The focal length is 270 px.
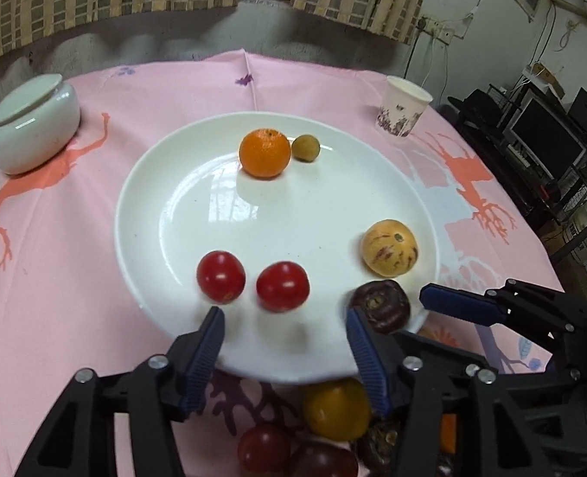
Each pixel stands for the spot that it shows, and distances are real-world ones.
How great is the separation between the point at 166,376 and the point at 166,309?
0.070 m

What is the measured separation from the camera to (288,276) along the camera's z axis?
153 mm

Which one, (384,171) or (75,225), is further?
(384,171)

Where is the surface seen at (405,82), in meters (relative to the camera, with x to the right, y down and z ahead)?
(0.168, -0.232, 0.322)

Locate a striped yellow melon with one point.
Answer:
(389, 253)

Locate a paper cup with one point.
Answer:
(403, 107)

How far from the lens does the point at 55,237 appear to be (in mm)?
154

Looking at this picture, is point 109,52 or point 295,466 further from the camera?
point 109,52

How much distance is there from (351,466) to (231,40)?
101.7cm

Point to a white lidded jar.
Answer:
(34, 129)

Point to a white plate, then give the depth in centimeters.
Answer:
(285, 219), 21.7 centimeters

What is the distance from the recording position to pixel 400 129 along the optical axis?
0.341m

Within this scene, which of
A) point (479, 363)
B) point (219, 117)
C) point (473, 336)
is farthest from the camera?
point (219, 117)

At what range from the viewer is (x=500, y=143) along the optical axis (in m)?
0.856

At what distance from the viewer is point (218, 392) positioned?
12.9cm

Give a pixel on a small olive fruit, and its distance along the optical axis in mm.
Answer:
[305, 148], 255 mm

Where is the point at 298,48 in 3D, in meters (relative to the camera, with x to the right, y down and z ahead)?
(0.024, -0.691, 0.785)

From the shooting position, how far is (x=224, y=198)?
215mm

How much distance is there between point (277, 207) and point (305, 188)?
39 millimetres

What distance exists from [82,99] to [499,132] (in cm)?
152.7

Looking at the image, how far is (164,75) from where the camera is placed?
33.3cm

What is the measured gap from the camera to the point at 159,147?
19.7 cm
